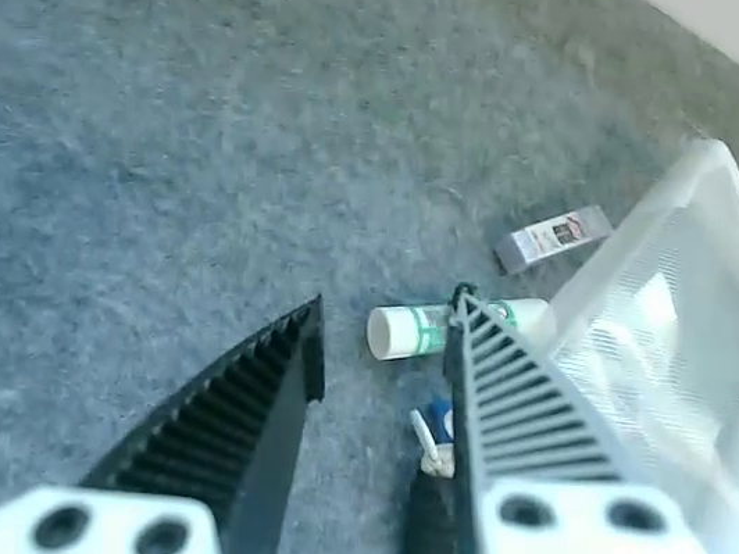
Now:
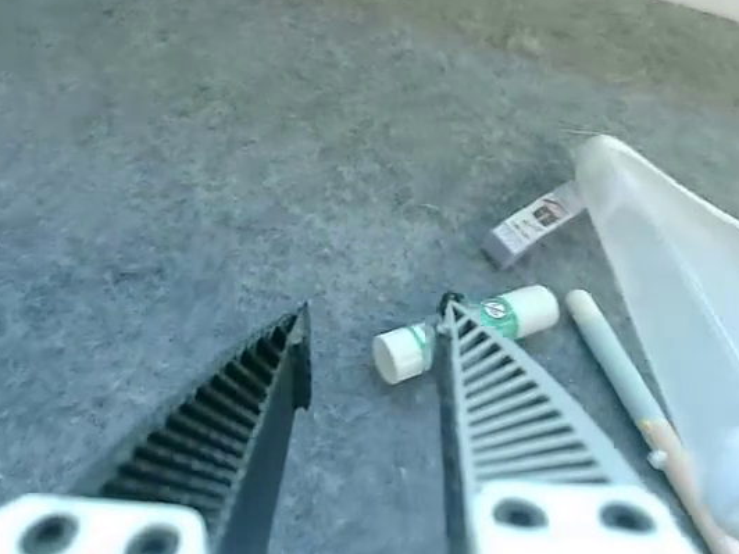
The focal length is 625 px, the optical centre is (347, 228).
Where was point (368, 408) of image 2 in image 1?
[349, 378]
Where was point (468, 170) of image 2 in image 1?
[500, 166]
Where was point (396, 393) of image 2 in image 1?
[380, 369]
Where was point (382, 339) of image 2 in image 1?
[382, 313]
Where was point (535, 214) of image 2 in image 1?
[555, 229]
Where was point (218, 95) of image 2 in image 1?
[267, 14]
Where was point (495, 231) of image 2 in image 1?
[513, 235]
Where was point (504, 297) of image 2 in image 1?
[507, 303]
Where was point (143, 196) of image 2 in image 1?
[169, 98]
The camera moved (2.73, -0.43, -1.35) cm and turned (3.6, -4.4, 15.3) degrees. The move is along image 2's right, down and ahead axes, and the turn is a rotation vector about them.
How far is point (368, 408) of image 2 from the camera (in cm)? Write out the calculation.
Same point in image 1: (349, 378)
Lens distortion: small
Corrected for the turn = (349, 378) rotated by (-3.6, 4.4, -15.3) degrees = (443, 408)
Parallax in x = 443 - 368 = 75 px
Pixels from centre = 443 - 347 = 96 px
Depth = (focal length * move right - pixels from centre * move ahead) / parallax = (625 * 2.73 - 96 * (-1.35)) / 75 = (1706.25 - (-129.6)) / 75 = 1835.85 / 75 = 24.5 cm
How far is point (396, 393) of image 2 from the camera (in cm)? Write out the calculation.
Same point in image 1: (380, 369)
Lens distortion: small
Corrected for the turn = (380, 369) rotated by (-3.6, 4.4, -15.3) degrees = (471, 391)
Parallax in x = 471 - 396 = 75 px
Pixels from centre = 471 - 347 = 124 px
Depth = (focal length * move right - pixels from centre * move ahead) / parallax = (625 * 2.73 - 124 * (-1.35)) / 75 = (1706.25 - (-167.4)) / 75 = 1873.65 / 75 = 25.0 cm
